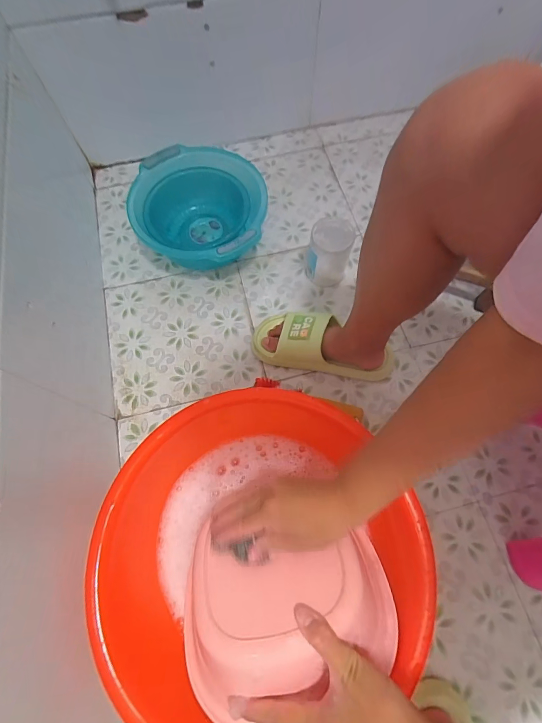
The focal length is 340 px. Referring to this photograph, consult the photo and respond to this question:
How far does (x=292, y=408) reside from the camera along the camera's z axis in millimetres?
440

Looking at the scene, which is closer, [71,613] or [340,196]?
[71,613]

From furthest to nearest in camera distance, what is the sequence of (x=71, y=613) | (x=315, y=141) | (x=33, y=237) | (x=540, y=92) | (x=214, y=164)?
(x=315, y=141), (x=214, y=164), (x=33, y=237), (x=71, y=613), (x=540, y=92)

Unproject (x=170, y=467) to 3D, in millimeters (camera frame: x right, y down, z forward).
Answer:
(-141, 147, 480)

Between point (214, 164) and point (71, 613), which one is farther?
point (214, 164)

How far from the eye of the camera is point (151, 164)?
2.608ft

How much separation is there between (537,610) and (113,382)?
835mm

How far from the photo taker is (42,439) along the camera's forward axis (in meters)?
0.602

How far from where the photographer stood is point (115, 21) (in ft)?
2.662

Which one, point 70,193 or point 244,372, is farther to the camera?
point 70,193

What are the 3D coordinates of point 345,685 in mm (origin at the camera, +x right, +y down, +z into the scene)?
(58, 251, 266)

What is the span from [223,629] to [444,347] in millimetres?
642

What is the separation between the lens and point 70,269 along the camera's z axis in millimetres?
752

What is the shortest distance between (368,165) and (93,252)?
28.68 inches

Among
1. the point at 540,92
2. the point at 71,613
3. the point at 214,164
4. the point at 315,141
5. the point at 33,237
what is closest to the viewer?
the point at 540,92

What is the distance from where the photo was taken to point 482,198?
0.872ft

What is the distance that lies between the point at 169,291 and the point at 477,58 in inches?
37.88

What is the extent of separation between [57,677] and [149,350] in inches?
22.58

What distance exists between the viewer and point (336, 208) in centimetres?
86.1

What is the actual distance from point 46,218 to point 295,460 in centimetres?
76.1

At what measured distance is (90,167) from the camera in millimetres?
950

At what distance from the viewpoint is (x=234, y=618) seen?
12.35 inches

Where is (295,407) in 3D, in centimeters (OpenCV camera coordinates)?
(3.1, 5.8, 43.7)
